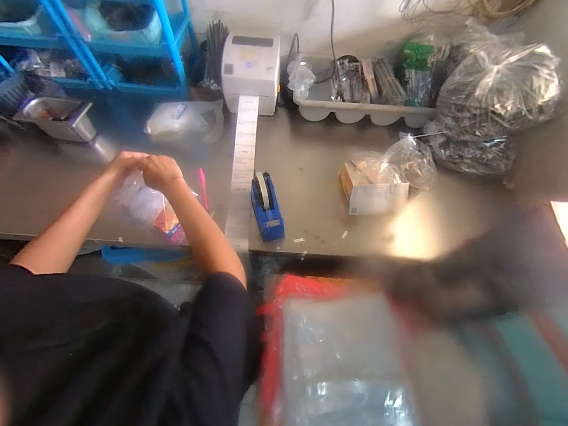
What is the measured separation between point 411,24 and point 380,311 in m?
0.93

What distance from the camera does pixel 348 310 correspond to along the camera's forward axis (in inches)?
22.36

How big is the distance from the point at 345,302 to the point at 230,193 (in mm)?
422

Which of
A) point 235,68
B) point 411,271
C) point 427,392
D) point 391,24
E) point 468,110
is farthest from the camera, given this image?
point 391,24

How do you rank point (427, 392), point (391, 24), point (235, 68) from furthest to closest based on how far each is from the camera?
point (391, 24)
point (235, 68)
point (427, 392)

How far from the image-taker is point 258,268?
0.62 m

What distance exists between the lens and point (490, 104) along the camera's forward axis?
25.35 inches

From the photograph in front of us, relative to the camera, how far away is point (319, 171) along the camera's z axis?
77.9 cm

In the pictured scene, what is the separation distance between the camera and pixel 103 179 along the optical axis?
0.47 m

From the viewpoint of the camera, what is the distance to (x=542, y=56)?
0.61 m

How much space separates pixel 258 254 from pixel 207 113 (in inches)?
19.59

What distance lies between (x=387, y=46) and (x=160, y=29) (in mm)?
769

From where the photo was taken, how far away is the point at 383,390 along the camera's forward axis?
1.603 feet

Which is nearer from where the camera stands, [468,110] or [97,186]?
[97,186]

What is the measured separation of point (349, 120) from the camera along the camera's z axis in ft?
2.86

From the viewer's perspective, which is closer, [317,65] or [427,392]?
[427,392]

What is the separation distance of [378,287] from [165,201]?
0.56 meters

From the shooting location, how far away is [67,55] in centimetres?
83.7

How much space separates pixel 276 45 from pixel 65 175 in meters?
0.81

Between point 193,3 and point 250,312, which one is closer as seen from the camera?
point 250,312

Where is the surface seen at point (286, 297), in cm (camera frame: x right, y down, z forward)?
(0.6, 20.0, 58.4)

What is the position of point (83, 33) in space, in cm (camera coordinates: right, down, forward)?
(-59.8, -53.4, 73.4)

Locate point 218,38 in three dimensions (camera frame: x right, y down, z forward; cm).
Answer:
(-21.8, -58.5, 82.5)
